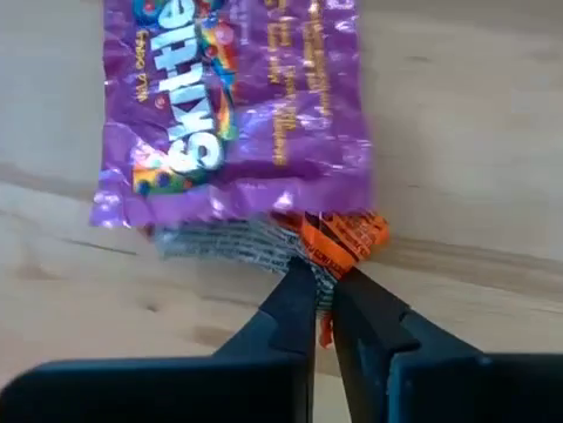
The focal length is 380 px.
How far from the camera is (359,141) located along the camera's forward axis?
101mm

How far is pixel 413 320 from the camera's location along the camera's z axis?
7.0cm

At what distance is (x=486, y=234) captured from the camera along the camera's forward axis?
114 mm

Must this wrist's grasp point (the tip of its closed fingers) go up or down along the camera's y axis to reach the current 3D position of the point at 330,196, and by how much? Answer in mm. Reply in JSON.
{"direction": "up", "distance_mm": 23}

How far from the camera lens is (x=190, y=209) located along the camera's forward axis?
0.104 m

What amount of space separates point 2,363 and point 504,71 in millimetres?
211

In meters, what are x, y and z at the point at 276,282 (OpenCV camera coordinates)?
(-0.002, 0.024, 0.129)

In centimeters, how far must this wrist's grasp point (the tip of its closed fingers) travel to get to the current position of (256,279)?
3.2

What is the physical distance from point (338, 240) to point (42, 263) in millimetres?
113

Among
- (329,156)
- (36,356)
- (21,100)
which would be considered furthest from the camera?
(36,356)

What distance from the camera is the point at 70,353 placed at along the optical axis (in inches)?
5.99

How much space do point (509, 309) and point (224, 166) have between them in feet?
0.324

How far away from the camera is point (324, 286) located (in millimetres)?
98

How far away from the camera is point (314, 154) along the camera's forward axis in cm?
10.0

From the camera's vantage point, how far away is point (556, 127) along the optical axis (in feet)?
0.341

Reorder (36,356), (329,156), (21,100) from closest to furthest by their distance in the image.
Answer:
1. (329,156)
2. (21,100)
3. (36,356)

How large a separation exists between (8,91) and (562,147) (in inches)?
6.90

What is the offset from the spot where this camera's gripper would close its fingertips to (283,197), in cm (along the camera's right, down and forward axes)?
(-1.4, -2.3, -0.9)

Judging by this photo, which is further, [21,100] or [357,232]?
[21,100]

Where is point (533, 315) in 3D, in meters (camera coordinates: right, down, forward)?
(0.080, 0.033, 0.117)

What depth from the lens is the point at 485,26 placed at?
10.1 cm

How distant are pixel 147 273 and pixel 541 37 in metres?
0.142

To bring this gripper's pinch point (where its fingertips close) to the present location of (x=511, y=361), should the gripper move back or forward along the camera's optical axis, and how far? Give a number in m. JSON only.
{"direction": "back", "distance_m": 0.074}

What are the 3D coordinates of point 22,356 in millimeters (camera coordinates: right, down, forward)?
(-105, 59, 157)

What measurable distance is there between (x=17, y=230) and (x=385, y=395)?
0.469 ft

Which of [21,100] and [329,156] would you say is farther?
[21,100]

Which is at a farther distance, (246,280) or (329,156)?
(246,280)
